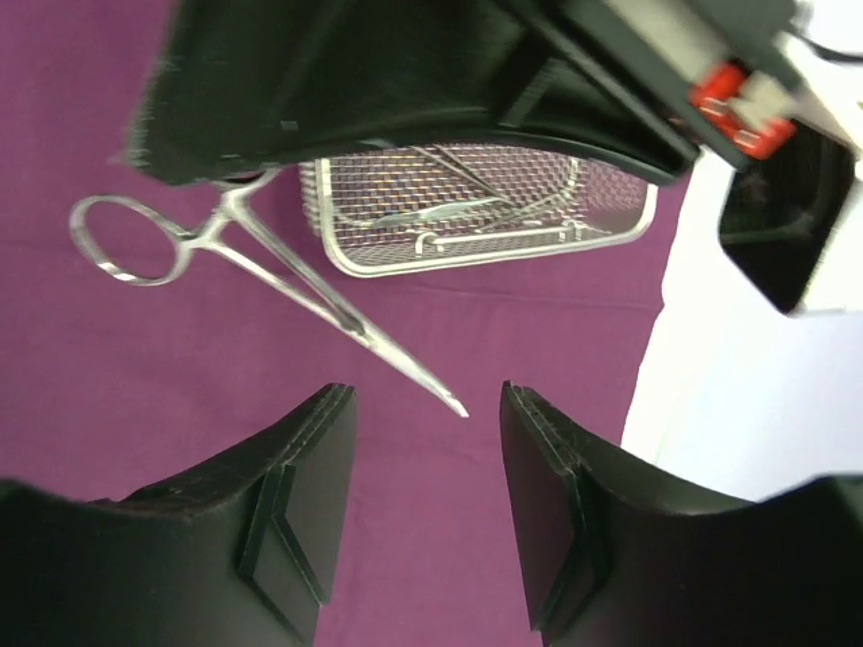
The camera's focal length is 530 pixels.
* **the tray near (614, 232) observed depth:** 15.2 inches
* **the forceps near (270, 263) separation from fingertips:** 8.4 inches
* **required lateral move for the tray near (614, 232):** right
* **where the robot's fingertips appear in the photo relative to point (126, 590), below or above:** above
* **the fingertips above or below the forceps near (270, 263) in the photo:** below
